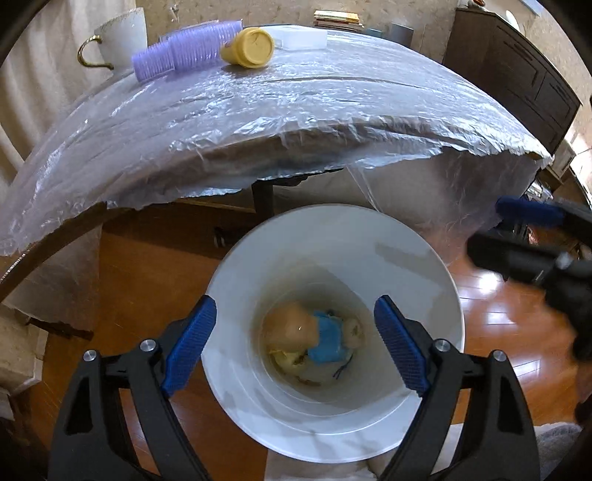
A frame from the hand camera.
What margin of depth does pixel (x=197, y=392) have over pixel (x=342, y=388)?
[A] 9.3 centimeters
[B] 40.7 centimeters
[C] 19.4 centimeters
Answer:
[B]
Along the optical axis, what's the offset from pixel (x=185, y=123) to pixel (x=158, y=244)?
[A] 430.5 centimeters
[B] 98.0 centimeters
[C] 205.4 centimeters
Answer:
[B]
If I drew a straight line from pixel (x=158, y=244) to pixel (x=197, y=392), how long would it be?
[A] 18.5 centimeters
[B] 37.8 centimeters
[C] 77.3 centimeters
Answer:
[C]
